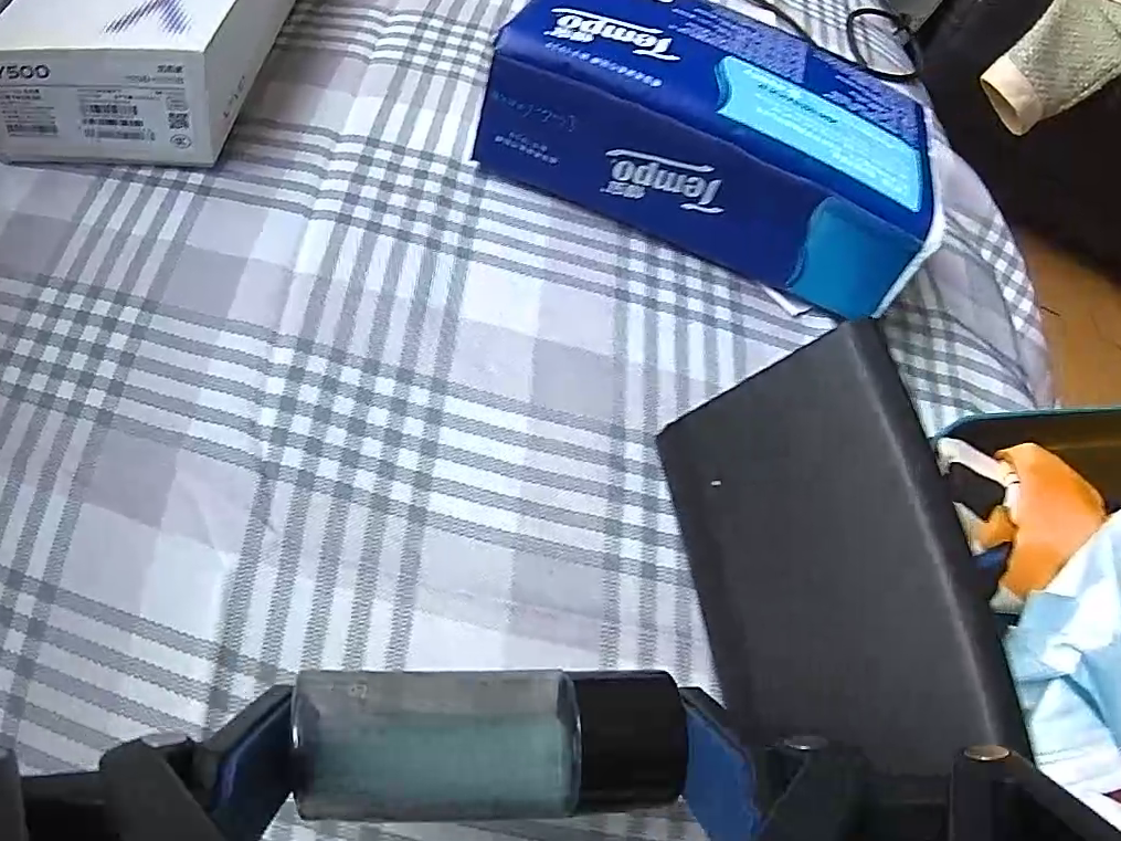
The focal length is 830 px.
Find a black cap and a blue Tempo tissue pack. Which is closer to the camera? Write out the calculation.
Black cap: pixel (631, 732), depth ≈ 12.7 cm
Blue Tempo tissue pack: pixel (637, 98), depth ≈ 23.2 cm
Depths: 12.7 < 23.2
Closer to the camera: black cap
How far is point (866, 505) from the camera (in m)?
0.181
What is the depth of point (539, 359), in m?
0.247
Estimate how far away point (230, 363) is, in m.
0.228
